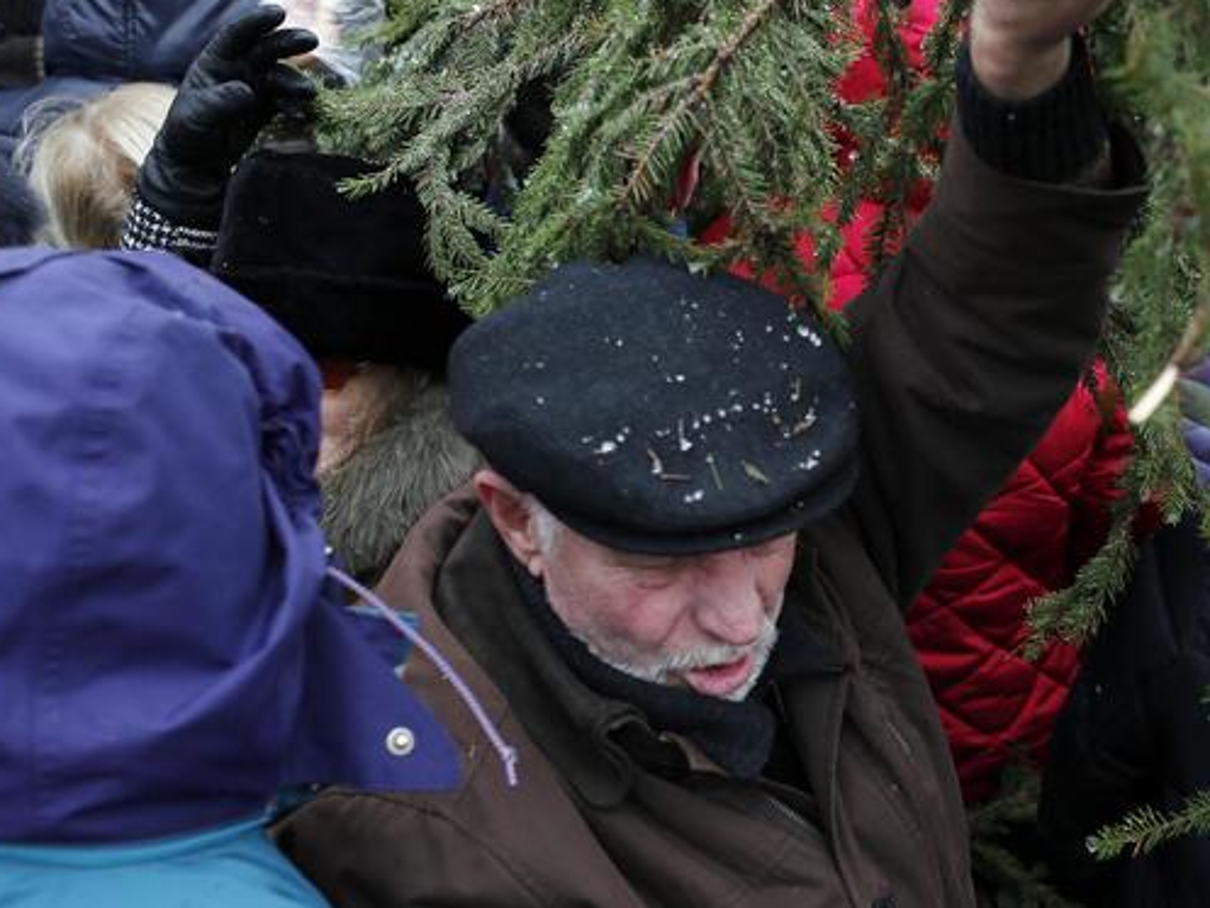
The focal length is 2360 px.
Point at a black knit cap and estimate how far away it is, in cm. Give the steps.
Pixel: (658, 405)
Endpoints: (449, 361), (853, 449)
Size in pixels = √((853 − 449)² + (449 − 361)²) = 413 px
Real size ≈ 26.6 cm
Distance from the camera = focal length × real size / size in pixels = 2360 × 26.6 / 413 = 152.0 cm
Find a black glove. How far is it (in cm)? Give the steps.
Pixel: (222, 115)
Endpoints: (159, 213), (283, 10)
Size in pixels = √((283 − 159)² + (213 − 10)²) = 238 px
Real size ≈ 19.2 cm
Distance from the camera = focal length × real size / size in pixels = 2360 × 19.2 / 238 = 190.4 cm
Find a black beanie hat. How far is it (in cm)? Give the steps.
Pixel: (337, 261)
Endpoints: (232, 178), (446, 351)
Size in pixels = √((446 − 232)² + (351 − 178)²) = 275 px
Real size ≈ 21.2 cm
Distance from the camera = focal length × real size / size in pixels = 2360 × 21.2 / 275 = 181.9 cm
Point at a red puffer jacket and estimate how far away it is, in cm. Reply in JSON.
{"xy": [1011, 524], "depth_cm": 217.4}
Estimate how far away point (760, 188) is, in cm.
155.1
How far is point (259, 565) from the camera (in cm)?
131.3
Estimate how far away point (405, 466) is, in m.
1.850
